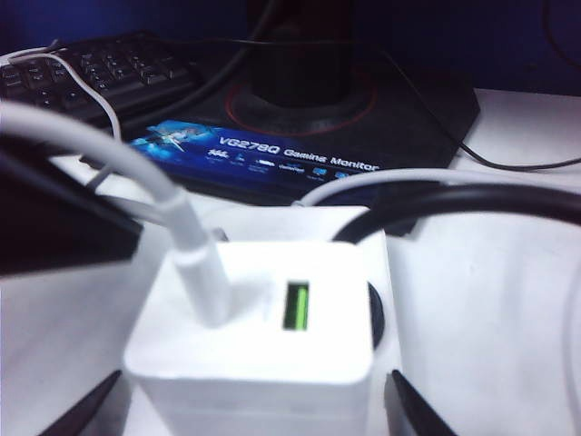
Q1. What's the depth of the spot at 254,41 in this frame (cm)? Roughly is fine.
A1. 26cm

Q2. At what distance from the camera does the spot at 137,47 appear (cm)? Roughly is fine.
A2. 37cm

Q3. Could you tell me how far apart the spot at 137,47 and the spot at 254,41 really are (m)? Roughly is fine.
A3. 0.16m

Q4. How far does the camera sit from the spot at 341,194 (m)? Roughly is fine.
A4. 0.24m

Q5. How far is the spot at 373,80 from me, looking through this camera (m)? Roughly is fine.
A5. 0.34m

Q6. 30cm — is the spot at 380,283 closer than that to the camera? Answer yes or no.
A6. yes

